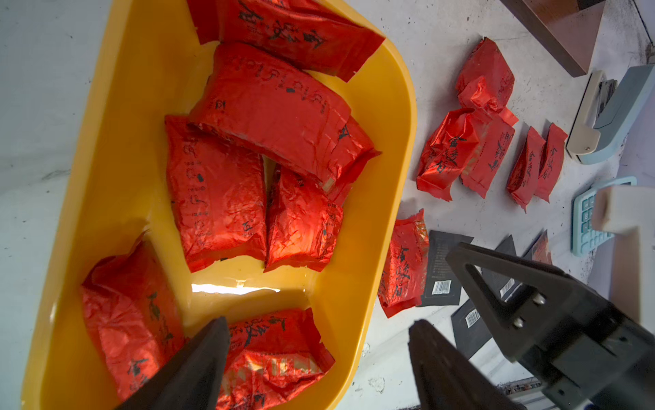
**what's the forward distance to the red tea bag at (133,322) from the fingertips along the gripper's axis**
about 0.009 m

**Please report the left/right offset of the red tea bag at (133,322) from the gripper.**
left 0.087 m

